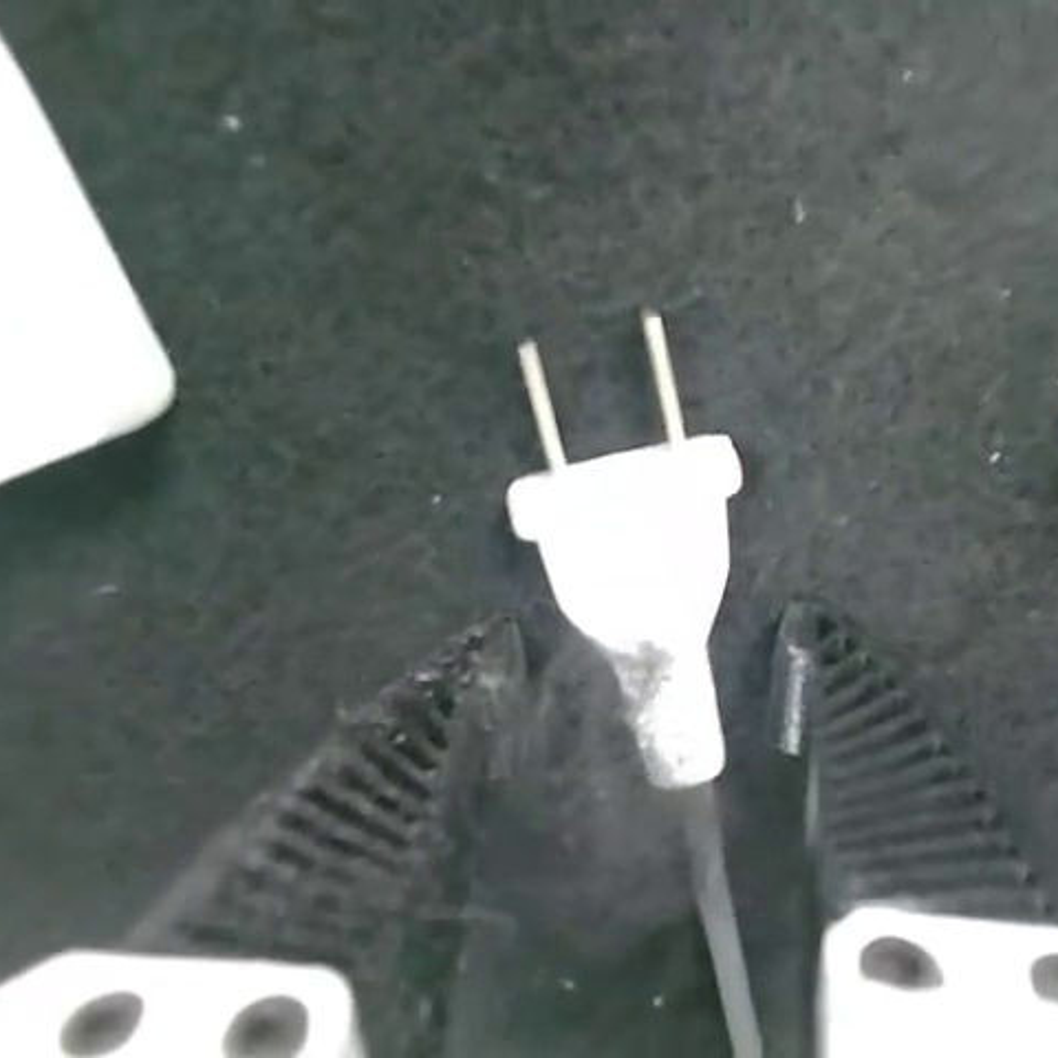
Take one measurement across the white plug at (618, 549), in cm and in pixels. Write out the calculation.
Actual size ~ 2.2 cm
Endpoints: (533, 544), (727, 556)
Size in the image = sqrt((727 - 533)**2 + (556 - 544)**2) = 194 px
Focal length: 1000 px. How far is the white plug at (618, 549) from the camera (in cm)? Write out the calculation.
Depth = focal length * actual size / size in the image = 1000 * 2.2 / 194 = 11.3 cm
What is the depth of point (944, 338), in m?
0.111
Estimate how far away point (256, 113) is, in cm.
9.8
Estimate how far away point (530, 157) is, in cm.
10.2
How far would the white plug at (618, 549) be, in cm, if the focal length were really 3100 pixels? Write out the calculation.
Depth = focal length * actual size / size in the image = 3100 * 2.2 / 194 = 35.2 cm
